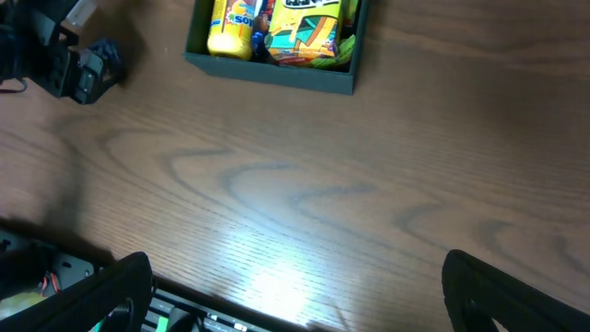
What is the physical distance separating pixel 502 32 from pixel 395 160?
0.200 meters

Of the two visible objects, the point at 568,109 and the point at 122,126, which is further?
the point at 122,126

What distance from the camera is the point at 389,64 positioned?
1.246 ft

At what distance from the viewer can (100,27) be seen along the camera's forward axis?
0.461 m

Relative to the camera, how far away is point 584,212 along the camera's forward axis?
0.334m

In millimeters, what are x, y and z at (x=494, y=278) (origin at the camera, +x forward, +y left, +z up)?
(73, -50, -28)

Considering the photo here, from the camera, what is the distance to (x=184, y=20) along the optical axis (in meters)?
0.435

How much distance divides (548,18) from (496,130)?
0.143 meters

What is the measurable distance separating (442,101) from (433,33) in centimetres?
8.7

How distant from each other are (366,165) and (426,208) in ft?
0.292

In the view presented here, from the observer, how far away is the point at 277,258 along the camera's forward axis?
0.397 m

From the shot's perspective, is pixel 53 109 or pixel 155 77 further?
pixel 53 109

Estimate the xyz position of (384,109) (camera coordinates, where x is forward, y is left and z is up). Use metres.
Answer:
(0.379, -0.117, 0.070)

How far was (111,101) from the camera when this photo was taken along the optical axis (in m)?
0.452

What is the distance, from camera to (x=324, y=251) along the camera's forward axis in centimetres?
38.5

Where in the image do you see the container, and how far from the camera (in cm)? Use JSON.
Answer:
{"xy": [277, 76], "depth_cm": 36.5}

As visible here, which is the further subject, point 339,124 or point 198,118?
point 198,118

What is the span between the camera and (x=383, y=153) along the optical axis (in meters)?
0.377
